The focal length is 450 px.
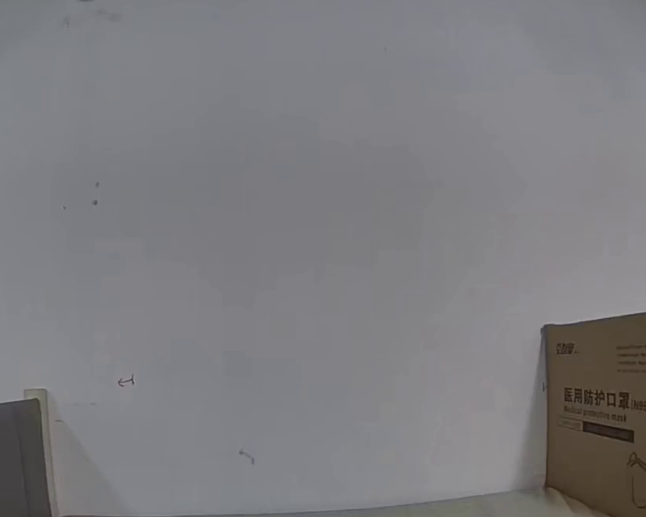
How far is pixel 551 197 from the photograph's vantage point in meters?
1.413

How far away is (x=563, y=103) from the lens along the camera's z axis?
152.0 centimetres

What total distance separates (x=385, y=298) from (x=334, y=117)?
0.583 meters

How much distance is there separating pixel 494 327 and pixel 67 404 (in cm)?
128.3

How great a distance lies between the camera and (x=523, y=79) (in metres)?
1.521

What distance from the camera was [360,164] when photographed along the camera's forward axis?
1.355 m

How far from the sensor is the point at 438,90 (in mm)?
1458

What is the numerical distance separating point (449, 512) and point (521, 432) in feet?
1.219

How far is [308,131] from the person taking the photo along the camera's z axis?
136.4 centimetres

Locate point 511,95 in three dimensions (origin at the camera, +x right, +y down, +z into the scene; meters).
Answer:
(0.680, -0.607, 1.493)

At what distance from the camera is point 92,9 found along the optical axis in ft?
4.708

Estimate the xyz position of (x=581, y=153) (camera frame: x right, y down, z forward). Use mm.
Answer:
(942, -425, 1476)

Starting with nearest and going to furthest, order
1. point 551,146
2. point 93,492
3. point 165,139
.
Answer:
point 93,492, point 165,139, point 551,146

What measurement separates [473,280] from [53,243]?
127.0 centimetres

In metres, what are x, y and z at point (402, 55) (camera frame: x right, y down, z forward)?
(0.291, -0.715, 1.480)

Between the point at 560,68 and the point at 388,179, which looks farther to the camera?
the point at 560,68

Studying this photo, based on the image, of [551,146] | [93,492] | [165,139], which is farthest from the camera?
[551,146]

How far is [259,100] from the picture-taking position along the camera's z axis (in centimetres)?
137.6

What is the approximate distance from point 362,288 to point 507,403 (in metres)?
0.560

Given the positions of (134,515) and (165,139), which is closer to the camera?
(134,515)

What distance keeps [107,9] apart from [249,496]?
1780 millimetres

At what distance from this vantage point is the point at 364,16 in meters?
1.512

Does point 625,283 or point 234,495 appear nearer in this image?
point 234,495
